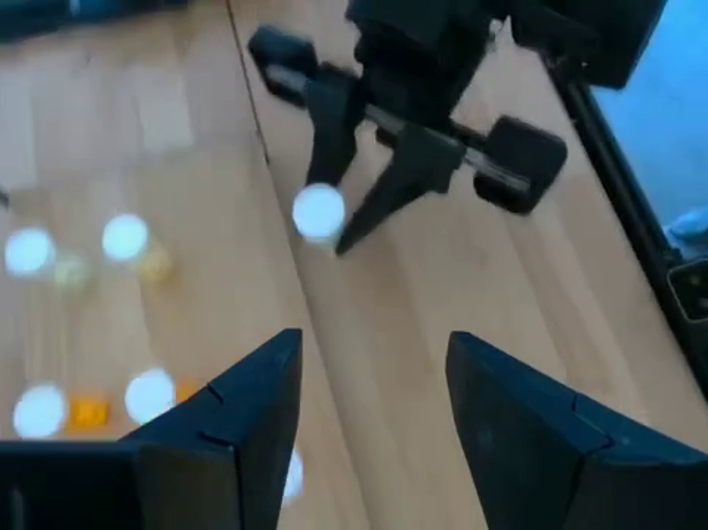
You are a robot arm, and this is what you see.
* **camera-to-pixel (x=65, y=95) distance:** 0.439 meters
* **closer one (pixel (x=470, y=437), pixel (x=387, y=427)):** pixel (x=470, y=437)
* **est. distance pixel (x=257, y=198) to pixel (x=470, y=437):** 0.302 meters
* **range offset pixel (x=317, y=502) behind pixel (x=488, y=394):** 0.216 meters
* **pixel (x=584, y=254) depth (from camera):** 0.405 meters
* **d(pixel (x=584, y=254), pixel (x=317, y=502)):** 0.288 meters
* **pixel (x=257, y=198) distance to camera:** 0.364 meters
